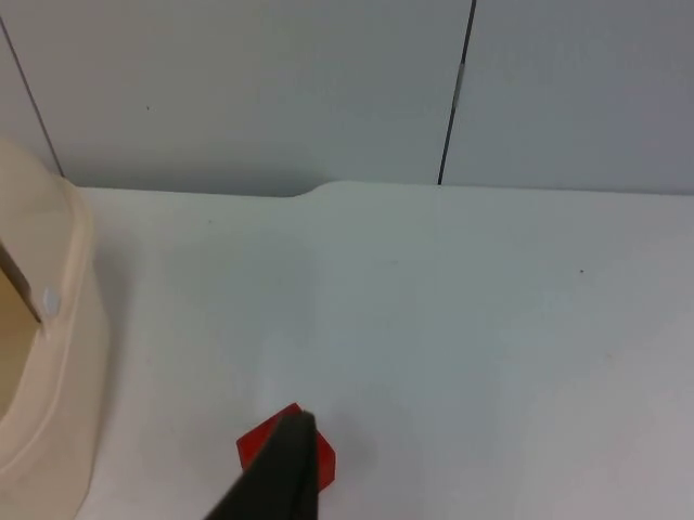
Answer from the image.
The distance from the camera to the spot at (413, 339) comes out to 22.0 inches.
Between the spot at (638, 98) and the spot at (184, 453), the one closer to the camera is the spot at (184, 453).
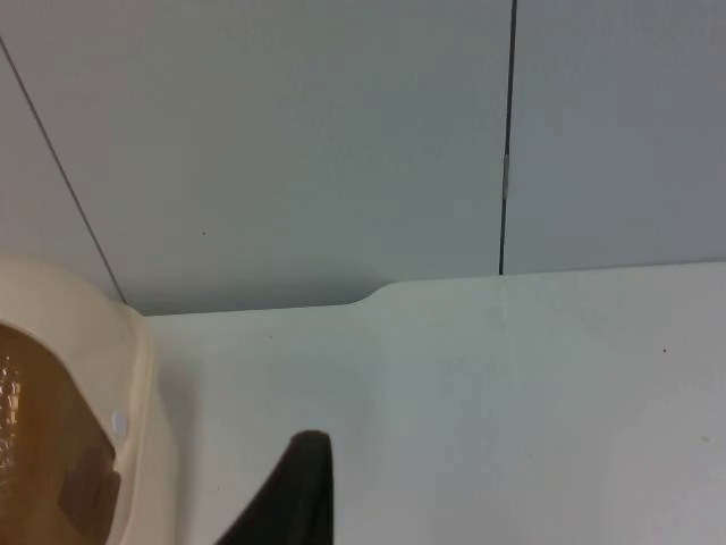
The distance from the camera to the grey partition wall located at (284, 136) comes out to 22.9 inches.
